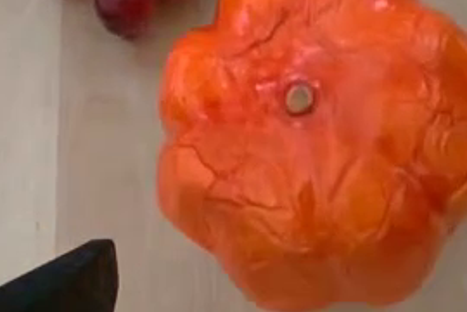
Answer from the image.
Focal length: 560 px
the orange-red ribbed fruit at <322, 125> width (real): 7 cm
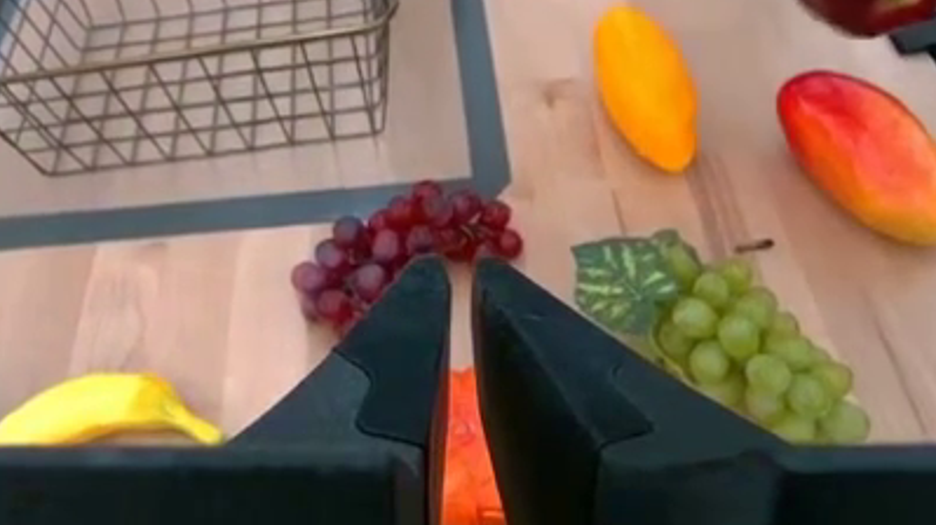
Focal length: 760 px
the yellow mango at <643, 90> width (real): 5 cm
